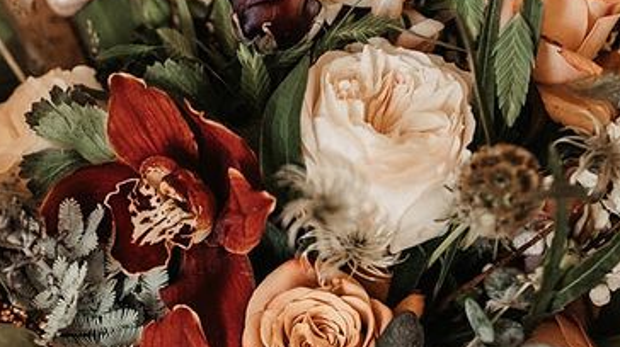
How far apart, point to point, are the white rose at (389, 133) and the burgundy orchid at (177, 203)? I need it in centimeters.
8.5 centimetres
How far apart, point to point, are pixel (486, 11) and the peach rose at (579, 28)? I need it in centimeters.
3.9 centimetres
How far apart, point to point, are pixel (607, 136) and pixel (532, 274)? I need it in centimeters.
6.2 centimetres
